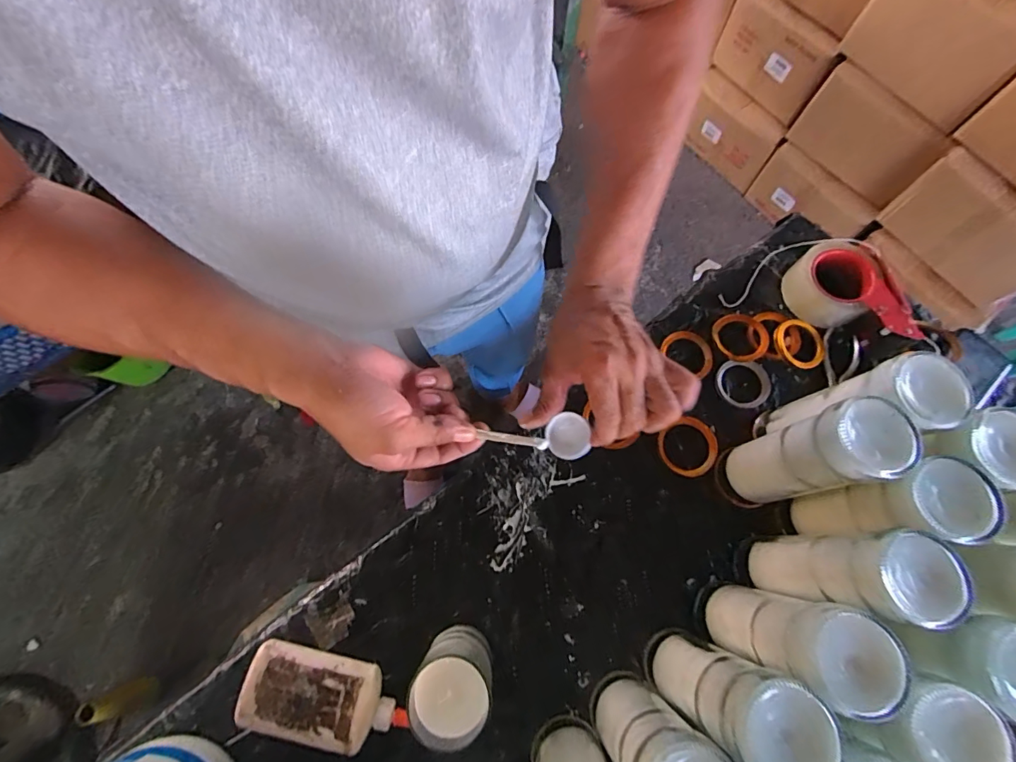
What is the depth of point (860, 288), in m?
0.585
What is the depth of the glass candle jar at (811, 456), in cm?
45.6
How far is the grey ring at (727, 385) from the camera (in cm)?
59.1
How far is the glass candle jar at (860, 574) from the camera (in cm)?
42.7
